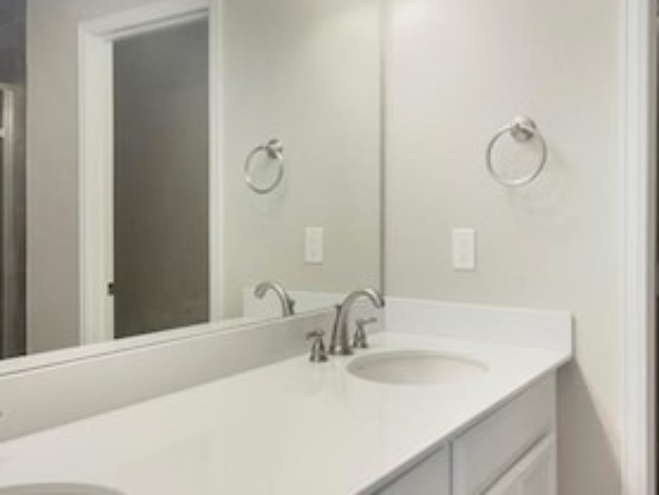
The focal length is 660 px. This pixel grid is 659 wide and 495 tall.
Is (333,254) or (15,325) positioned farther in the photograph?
(333,254)

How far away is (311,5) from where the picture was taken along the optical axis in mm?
1874

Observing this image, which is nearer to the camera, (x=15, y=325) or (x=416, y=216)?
(x=15, y=325)

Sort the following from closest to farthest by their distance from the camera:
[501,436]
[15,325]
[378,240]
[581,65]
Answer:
[15,325], [501,436], [581,65], [378,240]

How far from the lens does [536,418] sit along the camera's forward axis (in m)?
1.53

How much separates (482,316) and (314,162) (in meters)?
0.64

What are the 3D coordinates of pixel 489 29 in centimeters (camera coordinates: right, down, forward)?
(43, -59, 182)

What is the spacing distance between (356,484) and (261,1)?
1281mm

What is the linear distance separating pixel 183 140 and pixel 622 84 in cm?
105

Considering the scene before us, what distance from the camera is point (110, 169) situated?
1315 mm

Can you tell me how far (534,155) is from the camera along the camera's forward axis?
175 centimetres

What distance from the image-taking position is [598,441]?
1655mm

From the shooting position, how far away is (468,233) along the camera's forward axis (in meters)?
1.86

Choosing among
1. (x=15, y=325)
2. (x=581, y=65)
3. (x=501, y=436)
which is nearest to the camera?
(x=15, y=325)

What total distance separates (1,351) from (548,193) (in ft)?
4.35

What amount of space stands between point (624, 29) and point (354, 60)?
74cm

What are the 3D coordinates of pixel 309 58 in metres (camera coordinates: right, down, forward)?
(-0.06, -0.53, 1.87)

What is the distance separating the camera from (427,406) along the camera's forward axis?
123cm

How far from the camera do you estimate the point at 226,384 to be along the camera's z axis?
1433 millimetres

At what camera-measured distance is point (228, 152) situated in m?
1.63

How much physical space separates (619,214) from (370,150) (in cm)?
73

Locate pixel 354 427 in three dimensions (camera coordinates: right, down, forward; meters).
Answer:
(0.04, 0.31, 1.11)
